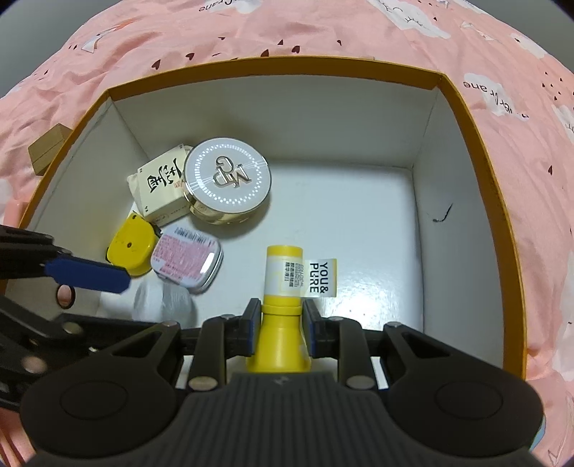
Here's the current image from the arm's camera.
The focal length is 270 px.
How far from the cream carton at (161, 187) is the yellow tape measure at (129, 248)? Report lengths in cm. Around 6.3 cm, point to point.
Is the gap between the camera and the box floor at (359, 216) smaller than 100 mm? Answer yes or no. no
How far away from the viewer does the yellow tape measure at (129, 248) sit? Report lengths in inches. The yellow tape measure at (129, 248) sits about 8.3 in away.
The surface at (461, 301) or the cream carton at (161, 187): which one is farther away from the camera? That's the cream carton at (161, 187).
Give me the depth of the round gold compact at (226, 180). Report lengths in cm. It's roughly 20.3 cm from the lens.
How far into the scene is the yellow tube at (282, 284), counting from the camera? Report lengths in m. Roughly 0.134 m from the viewpoint.
